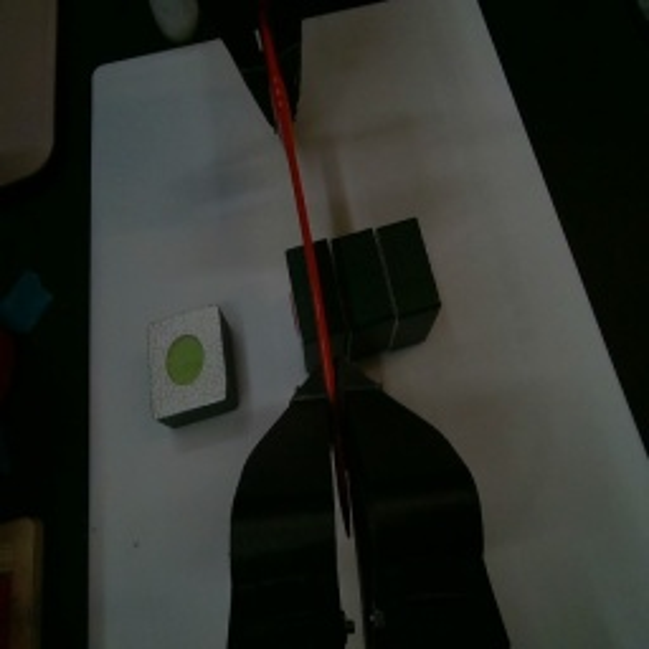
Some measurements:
The depth of point (x=346, y=36) is 251 millimeters.
Point (x=617, y=543) sits 177 millimeters from the camera.
Relative to the camera, point (x=133, y=74) sits at a depth of 243 millimeters.
In this image, the depth of point (x=110, y=219) is roughly 224 millimeters.
Along the camera's viewing axis, point (x=36, y=166) is 234 millimeters out.
Along the camera's viewing axis, point (x=389, y=285) is 172 millimeters out.
Point (x=26, y=133) has a depth from the camera of 241 millimeters.
